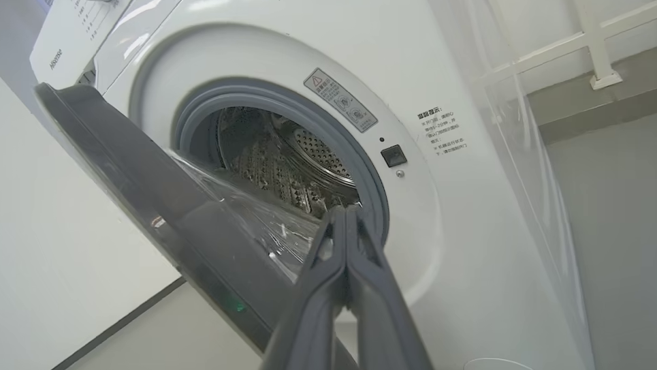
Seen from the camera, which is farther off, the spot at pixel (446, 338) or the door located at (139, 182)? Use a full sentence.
Comparing the spot at pixel (446, 338) with the door located at (139, 182), the object at greater depth is the spot at pixel (446, 338).
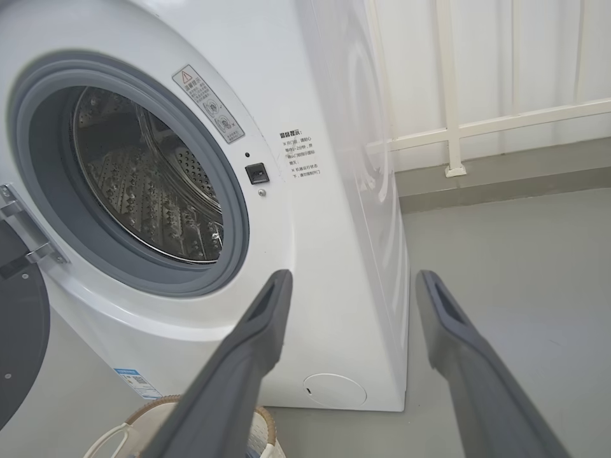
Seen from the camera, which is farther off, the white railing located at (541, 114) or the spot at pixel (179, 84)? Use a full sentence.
Comparing the white railing located at (541, 114) with the spot at pixel (179, 84), the object at greater depth is the white railing located at (541, 114).
